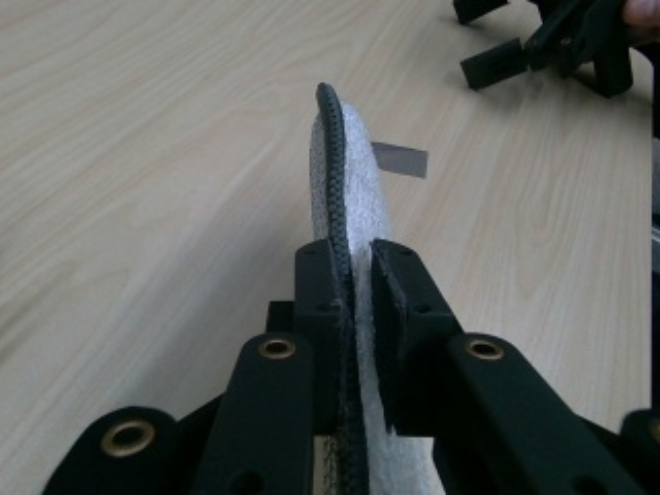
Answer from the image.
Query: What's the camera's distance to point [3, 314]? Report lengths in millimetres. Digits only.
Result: 167
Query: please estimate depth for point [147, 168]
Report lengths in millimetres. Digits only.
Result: 223
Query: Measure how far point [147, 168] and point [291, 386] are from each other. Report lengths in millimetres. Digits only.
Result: 192
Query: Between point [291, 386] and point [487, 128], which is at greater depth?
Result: point [487, 128]
